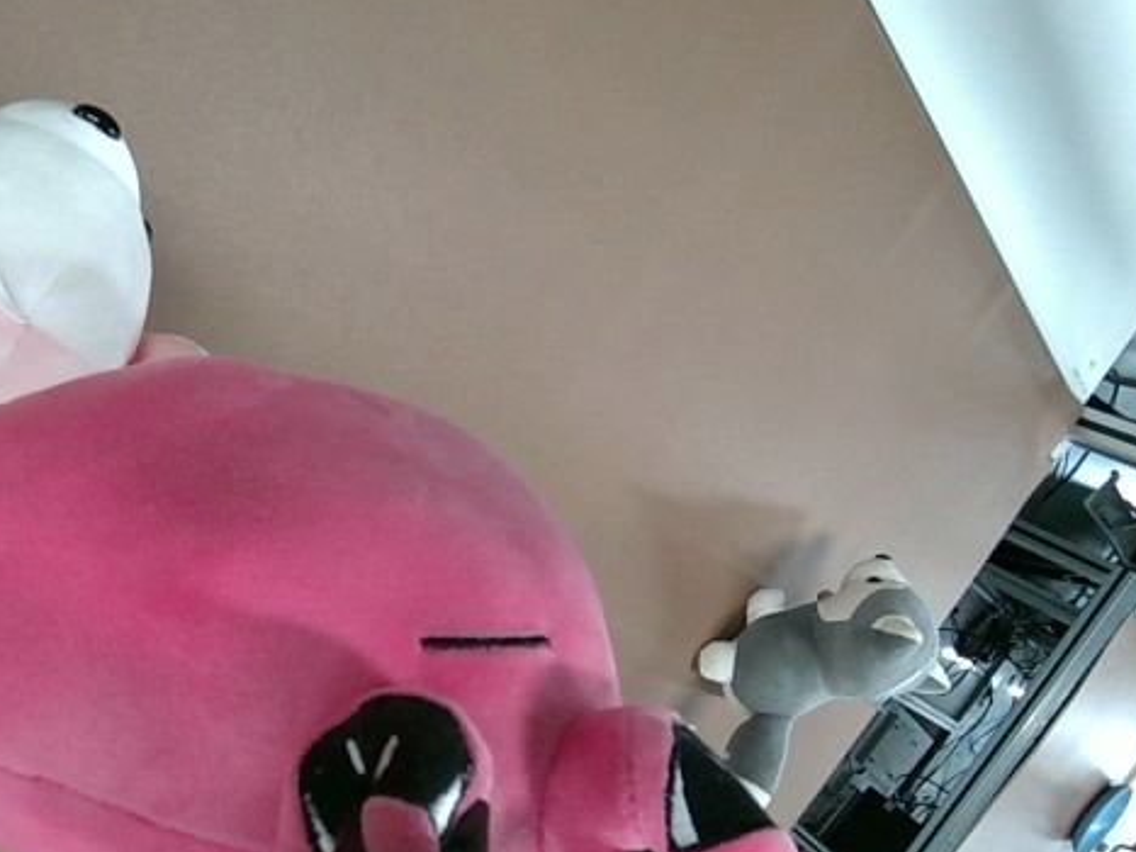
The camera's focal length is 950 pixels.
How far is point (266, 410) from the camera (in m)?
0.202
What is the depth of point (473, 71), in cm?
51.8
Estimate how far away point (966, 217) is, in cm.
83.6
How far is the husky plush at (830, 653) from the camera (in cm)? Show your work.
Actual size ≈ 18.7 cm
Edge pixels: (745, 707), (918, 598)
Apparent size = √((918 − 745)² + (707 − 598)²) = 204 px
Depth = focal length × actual size / apparent size = 950 × 18.7 / 204 = 87.1 cm
